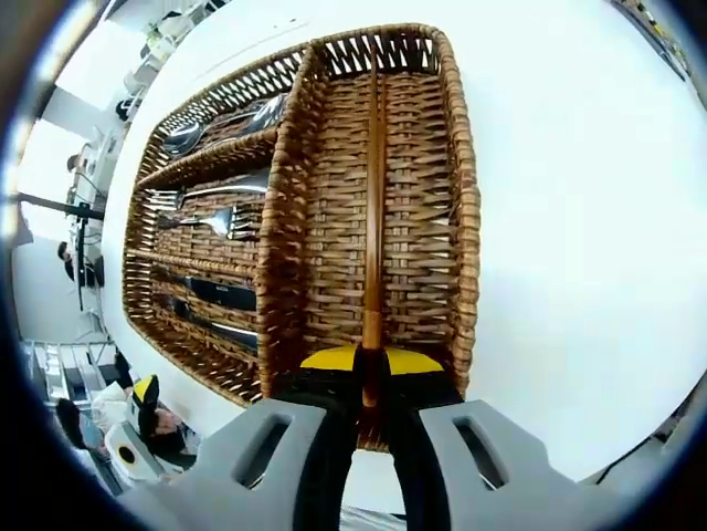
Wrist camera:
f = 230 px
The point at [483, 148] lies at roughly 14.1 centimetres from the camera.
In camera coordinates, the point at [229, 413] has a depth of 17.1 centimetres.
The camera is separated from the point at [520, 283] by 12.8 centimetres.
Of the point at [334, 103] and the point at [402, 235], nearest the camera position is the point at [402, 235].
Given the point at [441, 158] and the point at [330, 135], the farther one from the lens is the point at [330, 135].
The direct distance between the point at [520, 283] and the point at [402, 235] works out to 8.6 centimetres.
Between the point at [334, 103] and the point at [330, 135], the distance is 3.2 centimetres.
